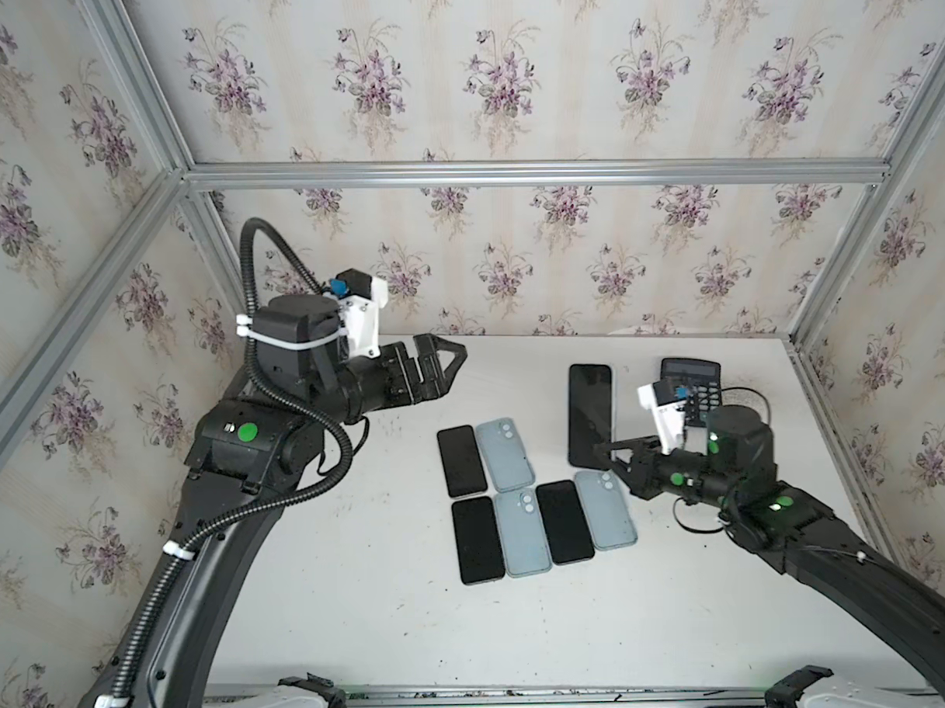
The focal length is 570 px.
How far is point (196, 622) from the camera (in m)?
0.39
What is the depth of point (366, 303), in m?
0.58
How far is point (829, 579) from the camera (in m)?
0.53
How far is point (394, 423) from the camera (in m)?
1.09
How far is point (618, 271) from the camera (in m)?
1.19
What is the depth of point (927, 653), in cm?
45.6
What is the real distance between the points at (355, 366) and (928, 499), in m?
0.94
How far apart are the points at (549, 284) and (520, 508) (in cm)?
49.3
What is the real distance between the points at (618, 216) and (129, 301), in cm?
84.2
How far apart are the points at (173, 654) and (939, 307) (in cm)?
108.9
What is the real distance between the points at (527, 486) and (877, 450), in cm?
66.1
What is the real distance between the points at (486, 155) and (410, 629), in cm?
80.0
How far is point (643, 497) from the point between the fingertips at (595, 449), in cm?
11.2
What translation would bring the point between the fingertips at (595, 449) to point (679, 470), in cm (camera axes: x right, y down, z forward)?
8.7, 1.5, -9.4
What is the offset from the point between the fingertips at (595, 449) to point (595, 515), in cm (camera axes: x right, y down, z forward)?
2.4, 12.7, 17.5
